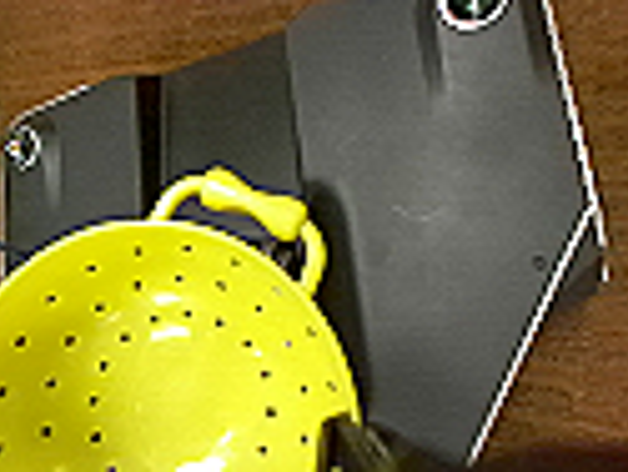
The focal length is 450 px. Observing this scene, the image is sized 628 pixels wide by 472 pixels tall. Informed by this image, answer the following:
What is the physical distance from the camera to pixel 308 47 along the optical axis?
1.468ft

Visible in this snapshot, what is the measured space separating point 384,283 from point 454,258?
6.1 centimetres

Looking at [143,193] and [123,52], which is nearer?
[143,193]

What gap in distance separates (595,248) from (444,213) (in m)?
0.112

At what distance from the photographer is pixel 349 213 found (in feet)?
1.346

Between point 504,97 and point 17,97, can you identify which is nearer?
point 504,97

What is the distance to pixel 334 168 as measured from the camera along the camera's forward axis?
1.384 ft

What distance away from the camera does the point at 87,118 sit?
21.26 inches

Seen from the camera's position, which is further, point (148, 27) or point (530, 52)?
point (148, 27)

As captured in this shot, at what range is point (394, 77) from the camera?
0.417 metres

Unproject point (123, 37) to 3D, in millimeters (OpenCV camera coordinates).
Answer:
(-352, -367, 816)

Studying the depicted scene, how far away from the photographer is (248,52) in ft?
1.727

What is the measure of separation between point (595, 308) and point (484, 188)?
0.729 feet

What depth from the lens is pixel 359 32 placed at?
0.431 meters

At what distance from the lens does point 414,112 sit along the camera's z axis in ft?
1.340

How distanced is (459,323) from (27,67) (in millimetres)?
940

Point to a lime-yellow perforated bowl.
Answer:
(143,364)

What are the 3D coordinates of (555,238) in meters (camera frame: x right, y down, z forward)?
(0.182, 0.002, 0.357)
